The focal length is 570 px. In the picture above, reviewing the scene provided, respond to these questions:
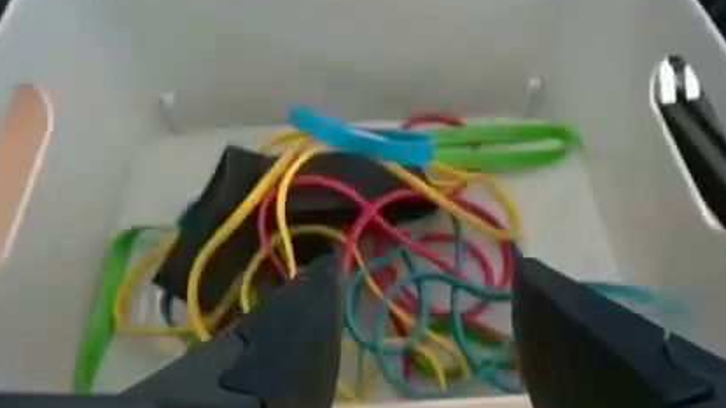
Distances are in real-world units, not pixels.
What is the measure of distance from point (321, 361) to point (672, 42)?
147mm

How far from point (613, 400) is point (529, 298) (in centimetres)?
2.8

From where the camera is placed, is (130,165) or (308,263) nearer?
(308,263)

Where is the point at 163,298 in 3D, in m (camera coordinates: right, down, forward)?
(-0.068, 0.032, 0.192)

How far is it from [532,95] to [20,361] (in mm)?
195

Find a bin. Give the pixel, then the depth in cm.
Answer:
(373, 42), 20.5 cm

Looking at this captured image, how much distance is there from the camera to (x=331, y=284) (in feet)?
0.303

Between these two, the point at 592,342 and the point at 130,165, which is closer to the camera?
the point at 592,342

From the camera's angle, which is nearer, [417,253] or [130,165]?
[417,253]

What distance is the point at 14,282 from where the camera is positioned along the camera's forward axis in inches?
5.91

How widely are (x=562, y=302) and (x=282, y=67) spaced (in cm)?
15.5

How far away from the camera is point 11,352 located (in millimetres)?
146

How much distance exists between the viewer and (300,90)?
0.221 metres

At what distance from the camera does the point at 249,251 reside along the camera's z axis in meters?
0.167

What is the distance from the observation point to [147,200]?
0.711 feet

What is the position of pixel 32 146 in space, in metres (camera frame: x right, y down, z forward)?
(-0.139, -0.024, 0.236)

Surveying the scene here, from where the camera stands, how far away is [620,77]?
18.9 cm

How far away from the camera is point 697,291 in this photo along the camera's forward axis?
6.07 inches
